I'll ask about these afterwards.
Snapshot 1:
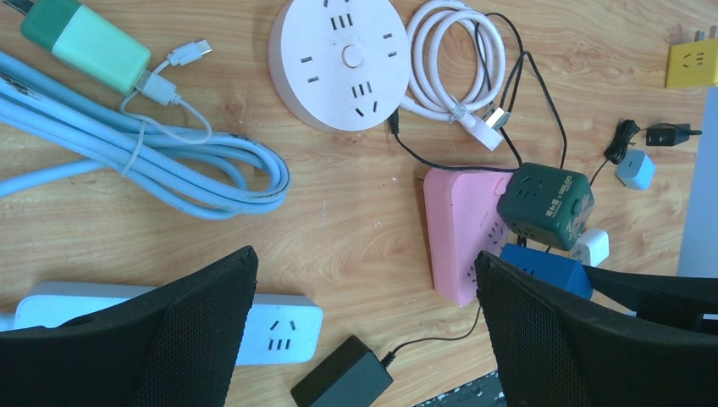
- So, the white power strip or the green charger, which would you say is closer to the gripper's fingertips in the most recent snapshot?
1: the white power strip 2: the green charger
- 1
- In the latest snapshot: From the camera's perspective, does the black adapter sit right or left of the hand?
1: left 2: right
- 1
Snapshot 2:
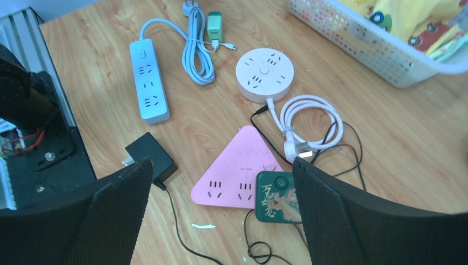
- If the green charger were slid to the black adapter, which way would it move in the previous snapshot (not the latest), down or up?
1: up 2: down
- 2
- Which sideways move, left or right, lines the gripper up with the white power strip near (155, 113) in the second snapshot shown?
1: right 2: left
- 2
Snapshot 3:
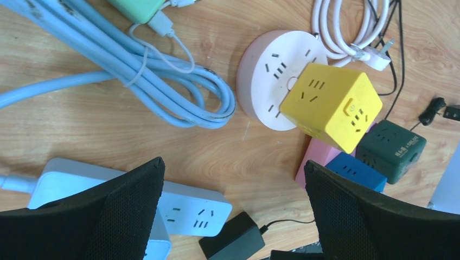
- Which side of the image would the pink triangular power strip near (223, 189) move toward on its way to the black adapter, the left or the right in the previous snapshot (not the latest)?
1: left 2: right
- 1
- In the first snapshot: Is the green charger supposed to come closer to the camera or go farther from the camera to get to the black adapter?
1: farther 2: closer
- 1
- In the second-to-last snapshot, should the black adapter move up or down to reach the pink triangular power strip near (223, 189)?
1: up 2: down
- 2
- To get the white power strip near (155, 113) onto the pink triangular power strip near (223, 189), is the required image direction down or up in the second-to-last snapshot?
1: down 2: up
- 1
